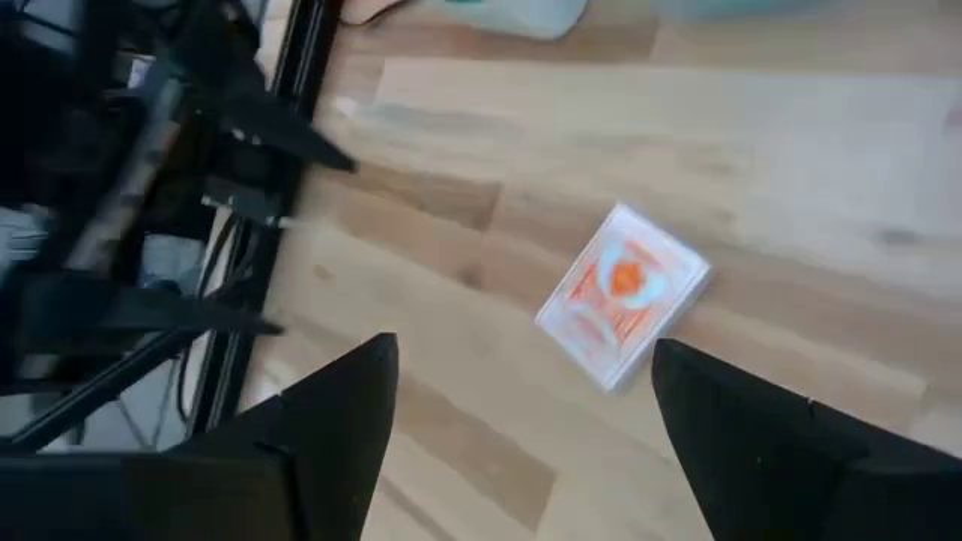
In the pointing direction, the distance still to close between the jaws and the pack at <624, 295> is 16cm.
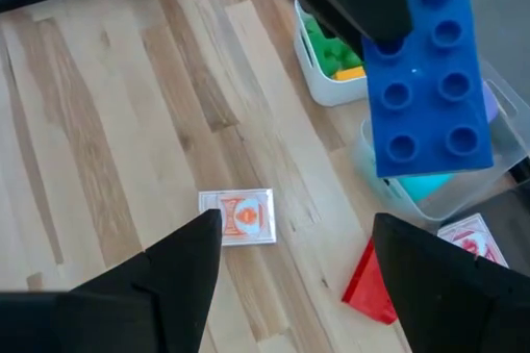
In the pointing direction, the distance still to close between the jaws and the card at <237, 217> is 27cm.
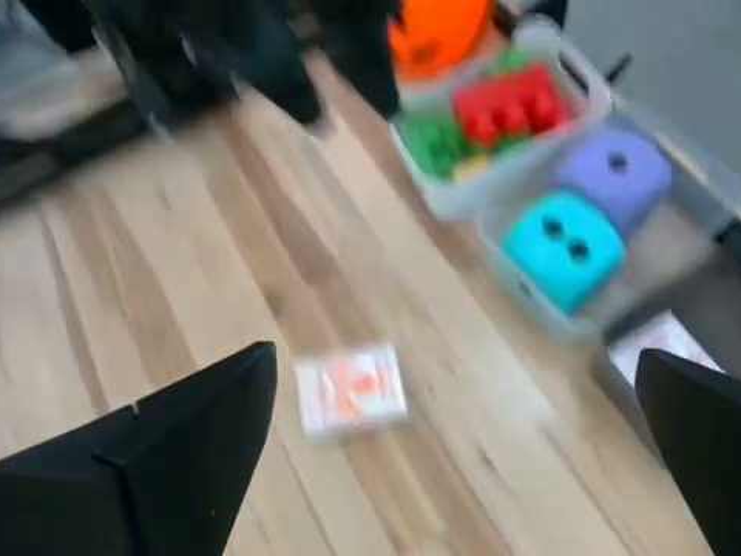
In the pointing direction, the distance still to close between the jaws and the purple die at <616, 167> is 34cm.
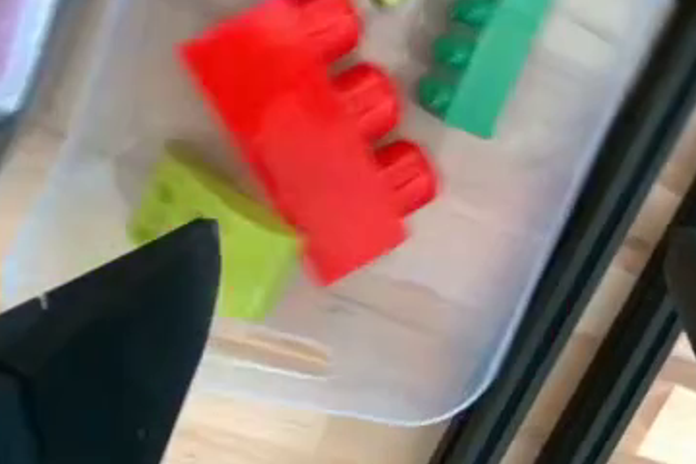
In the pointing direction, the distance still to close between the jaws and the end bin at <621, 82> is 17cm.
